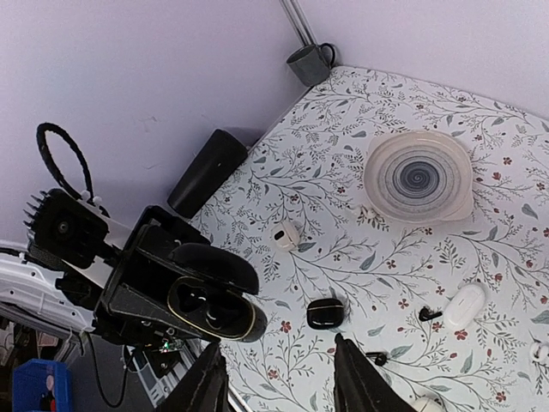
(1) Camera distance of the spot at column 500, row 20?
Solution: around 313 mm
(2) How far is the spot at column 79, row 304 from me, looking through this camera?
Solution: around 280 mm
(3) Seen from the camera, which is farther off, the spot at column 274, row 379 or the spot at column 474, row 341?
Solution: the spot at column 274, row 379
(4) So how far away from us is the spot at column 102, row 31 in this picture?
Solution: around 424 mm
